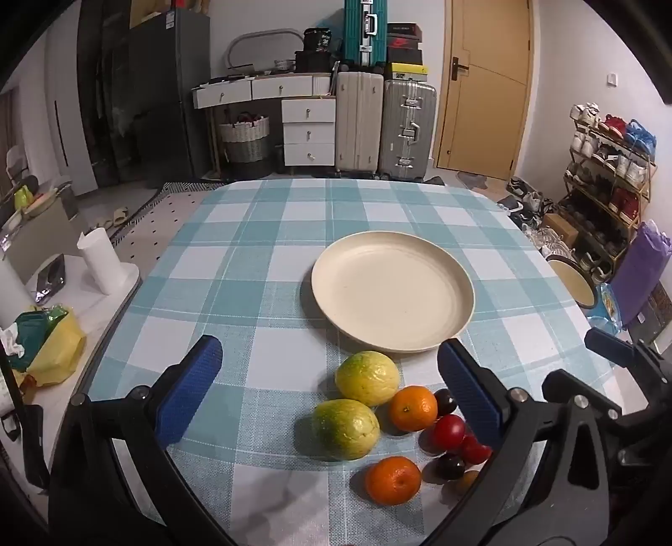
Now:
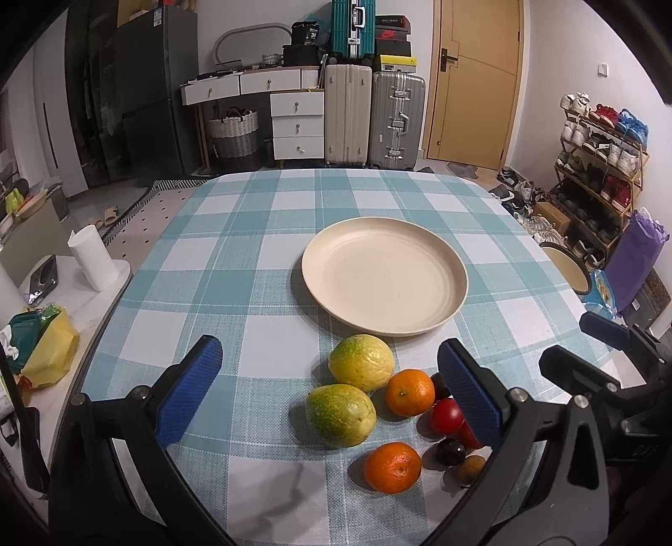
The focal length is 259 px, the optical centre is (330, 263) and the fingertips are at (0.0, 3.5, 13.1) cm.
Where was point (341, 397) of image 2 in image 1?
[346, 413]
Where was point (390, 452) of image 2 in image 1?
[392, 466]
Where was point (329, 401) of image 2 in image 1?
[335, 416]
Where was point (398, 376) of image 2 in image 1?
[402, 393]
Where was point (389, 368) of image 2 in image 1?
[395, 384]
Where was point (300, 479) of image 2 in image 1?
[303, 489]
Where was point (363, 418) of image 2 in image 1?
[367, 433]
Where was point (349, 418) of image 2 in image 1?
[353, 433]
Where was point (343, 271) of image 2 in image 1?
[352, 285]
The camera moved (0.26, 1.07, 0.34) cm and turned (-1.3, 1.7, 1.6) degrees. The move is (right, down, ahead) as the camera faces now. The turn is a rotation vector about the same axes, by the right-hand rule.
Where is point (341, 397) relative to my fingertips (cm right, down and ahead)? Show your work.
Same point in image 1: (346, 413)
Lens distortion: too large to triangulate
Depth by eye ≈ 17.8 cm
Right of the camera ≈ 0.9 cm
Down from the camera ≈ 10.3 cm
Offset = (right, down, depth) - fingertips = (0.9, 10.3, 17.8) - (0.0, 3.5, 13.1) = (0.9, 6.8, 4.7) cm
Between the fingers? no
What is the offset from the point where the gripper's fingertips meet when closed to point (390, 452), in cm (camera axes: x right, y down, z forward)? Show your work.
Same point in image 1: (392, 466)
Lens distortion: too large to triangulate
Depth by eye ≈ 15.5 cm
Right of the camera ≈ 4.7 cm
Down from the camera ≈ 14.6 cm
Offset = (right, down, depth) - fingertips = (4.7, 14.6, 15.5) - (0.0, 3.5, 13.1) = (4.7, 11.1, 2.4) cm
Between the fingers? no
